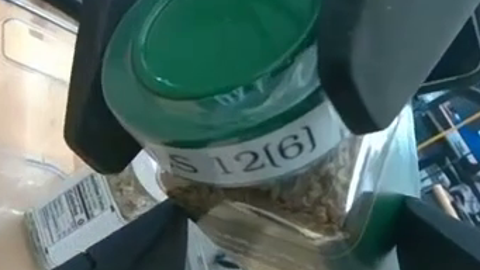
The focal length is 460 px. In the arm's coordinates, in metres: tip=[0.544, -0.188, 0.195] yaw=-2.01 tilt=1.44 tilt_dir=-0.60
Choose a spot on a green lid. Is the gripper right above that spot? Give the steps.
Green lid: at (225, 28)
Going straight down, the gripper lands: below the image
Offset right in the image: about -0.049 m
Offset up in the image: about -0.014 m, after correcting for the viewing angle (in raw pixels, the point is above the landing spot)
Image right, in the arm's axes = (cos(yaw), sin(yaw)) = (cos(-2.01), sin(-2.01)) = (-0.425, -0.905)
Image up, in the arm's axes = (-sin(yaw), cos(yaw)) = (0.905, -0.425)
Move = offset right * image right + offset up * image up = -0.049 * (-0.425, -0.905) + (-0.014) * (0.905, -0.425) = (0.008, 0.050) m
Target = tip + move = (0.544, -0.188) + (0.008, 0.050) = (0.552, -0.138) m
Distance to move = sqrt(0.008^2 + 0.050^2) = 0.051 m
Lined up (within 0.02 m)? 0.051 >= 0.02, so no
